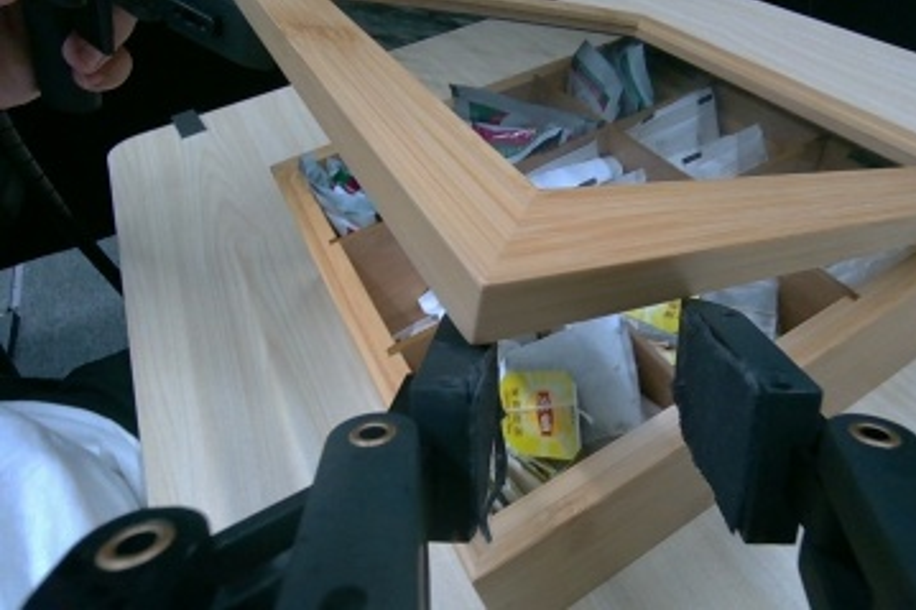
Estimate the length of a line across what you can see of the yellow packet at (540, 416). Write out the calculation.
True size ≈ 2.8 cm
Opposite edges: (537, 370), (543, 457)
Size in the image = sqrt((543 - 537)^2 + (457 - 370)^2) = 87 px
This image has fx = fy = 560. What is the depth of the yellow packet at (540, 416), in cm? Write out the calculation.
Distance from the camera = focal length * true size / size in the image = 560 * 2.8 / 87 = 18.0 cm
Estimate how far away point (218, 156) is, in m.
0.43
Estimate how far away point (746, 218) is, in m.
0.10
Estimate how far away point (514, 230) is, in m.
0.08
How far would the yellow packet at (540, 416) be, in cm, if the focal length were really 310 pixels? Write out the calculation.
Distance from the camera = focal length * true size / size in the image = 310 * 2.8 / 87 = 10.0 cm
